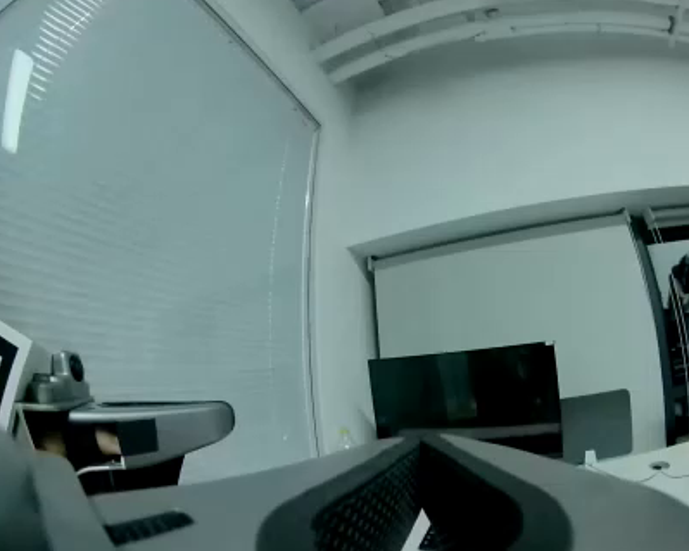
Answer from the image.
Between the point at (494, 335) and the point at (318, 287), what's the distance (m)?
around 0.786 m
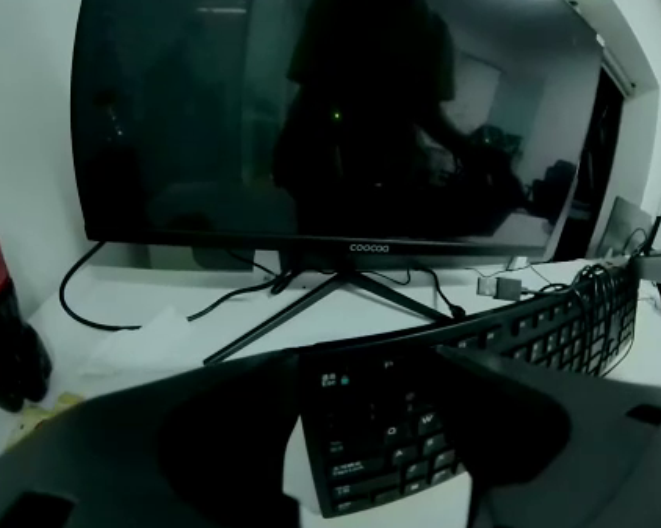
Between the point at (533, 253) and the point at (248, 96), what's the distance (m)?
around 0.421 m
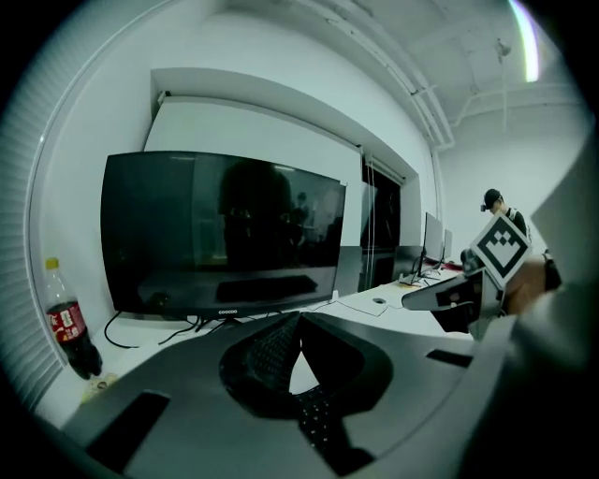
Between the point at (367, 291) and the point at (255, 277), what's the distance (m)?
around 0.636 m
